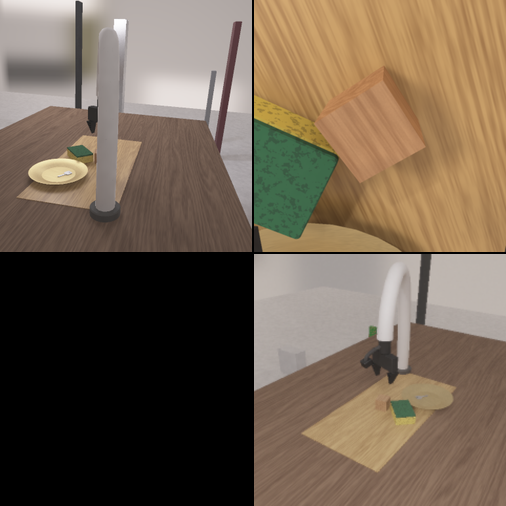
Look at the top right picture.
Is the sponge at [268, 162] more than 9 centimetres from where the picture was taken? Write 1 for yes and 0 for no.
1
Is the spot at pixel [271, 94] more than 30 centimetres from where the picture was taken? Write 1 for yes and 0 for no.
0
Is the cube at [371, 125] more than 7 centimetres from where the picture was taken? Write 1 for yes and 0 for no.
1
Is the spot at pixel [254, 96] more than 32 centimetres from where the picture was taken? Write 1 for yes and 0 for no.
0
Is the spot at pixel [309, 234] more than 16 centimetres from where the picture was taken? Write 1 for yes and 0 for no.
1
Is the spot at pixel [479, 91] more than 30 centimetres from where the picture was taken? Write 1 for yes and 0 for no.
0
